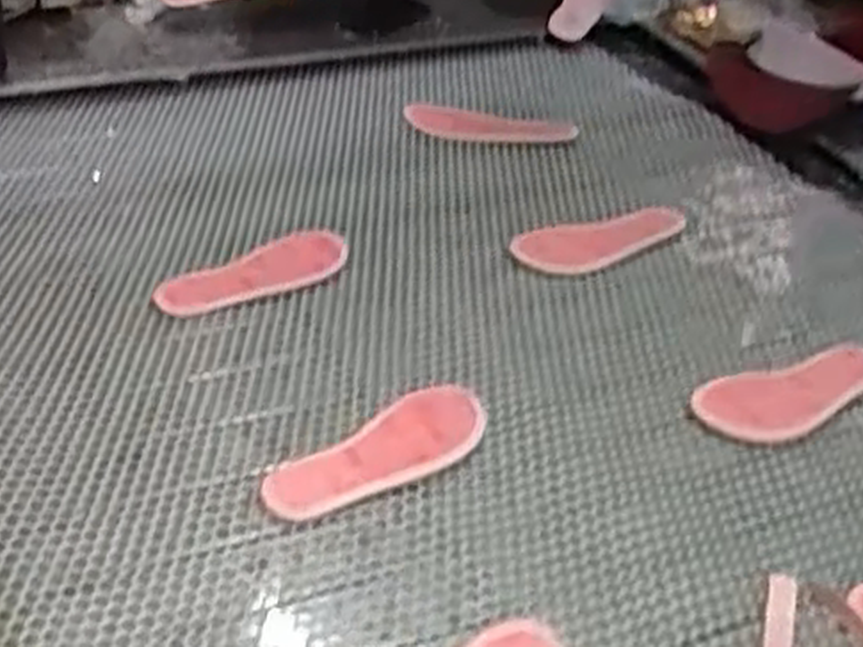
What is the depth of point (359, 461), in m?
0.990
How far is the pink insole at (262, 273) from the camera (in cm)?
122.0
